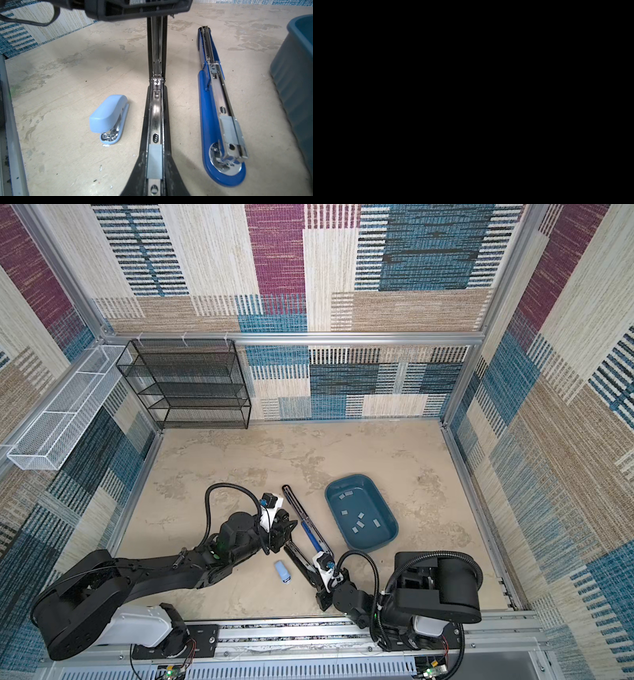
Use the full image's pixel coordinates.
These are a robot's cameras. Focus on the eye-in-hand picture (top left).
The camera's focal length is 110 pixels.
The distance from the strip at (228, 129) to the small light-blue stapler at (108, 115) is 12 centimeters.
The point at (131, 72) is at a depth of 23 centimeters.
From the lens, the small light-blue stapler at (108, 115) is about 12 centimeters away.
The point at (153, 175) appears at a camera distance of 7 centimeters.
